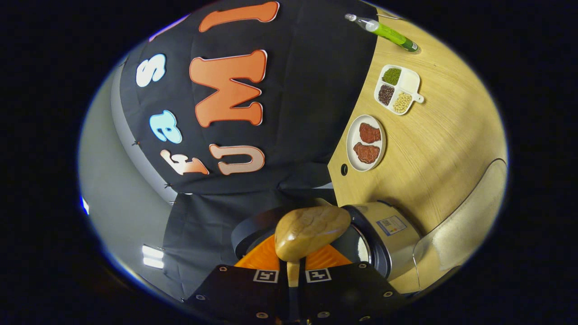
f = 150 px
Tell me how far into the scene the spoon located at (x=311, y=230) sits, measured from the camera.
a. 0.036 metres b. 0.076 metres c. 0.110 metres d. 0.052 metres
b
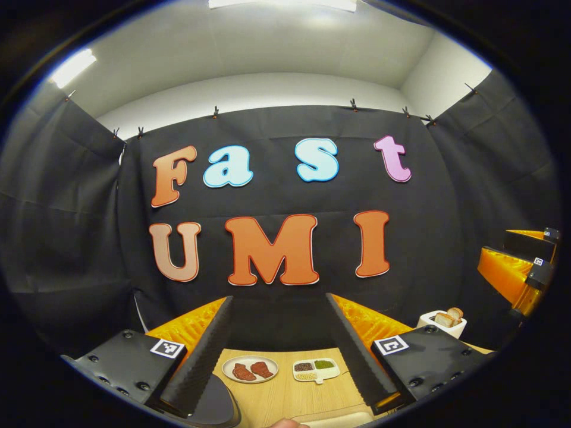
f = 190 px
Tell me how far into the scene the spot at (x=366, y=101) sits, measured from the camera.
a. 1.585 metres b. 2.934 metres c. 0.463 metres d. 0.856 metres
a
